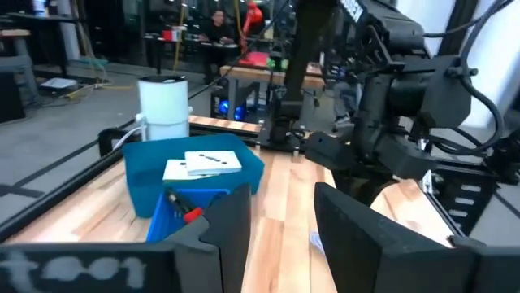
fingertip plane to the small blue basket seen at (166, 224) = 26 cm
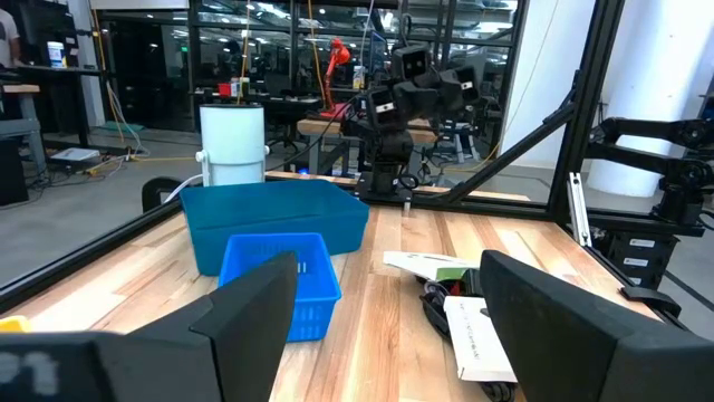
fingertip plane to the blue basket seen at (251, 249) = 31 cm
